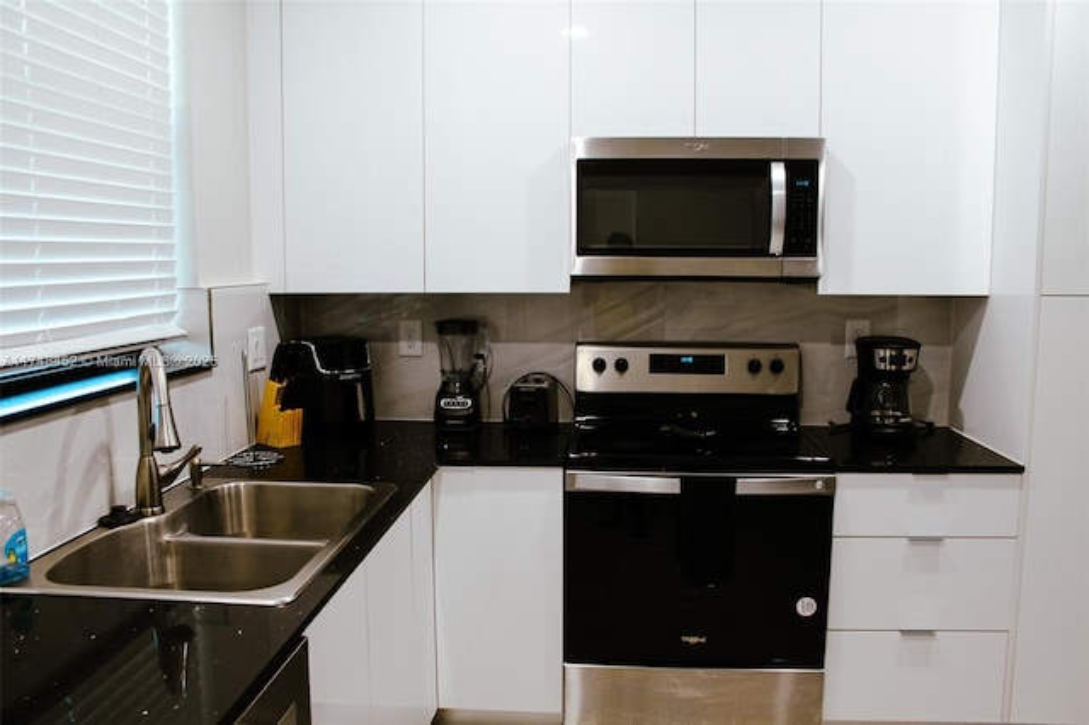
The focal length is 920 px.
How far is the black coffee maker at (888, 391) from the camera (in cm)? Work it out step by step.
Endpoints: (883, 335), (883, 435)
Real size ~ 29.6 cm
Size in pixels = 435 - 335 = 100 px
Depth = focal length * real size / size in pixels = 920 * 29.6 / 100 = 272.3 cm
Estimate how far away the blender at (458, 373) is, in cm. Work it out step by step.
Endpoints: (463, 318), (461, 428)
Real size ~ 34.3 cm
Size in pixels = sqrt((463 - 461)**2 + (428 - 318)**2) = 110 px
Depth = focal length * real size / size in pixels = 920 * 34.3 / 110 = 286.9 cm
